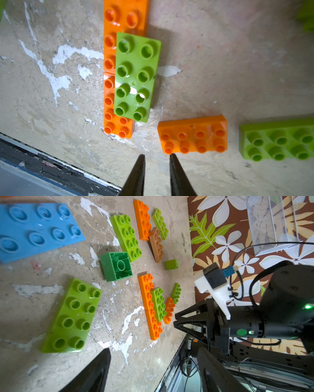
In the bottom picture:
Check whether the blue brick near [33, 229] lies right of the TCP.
no
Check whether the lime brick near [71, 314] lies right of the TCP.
no
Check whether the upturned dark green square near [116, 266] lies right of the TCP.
no
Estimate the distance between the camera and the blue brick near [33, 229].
around 0.085 meters
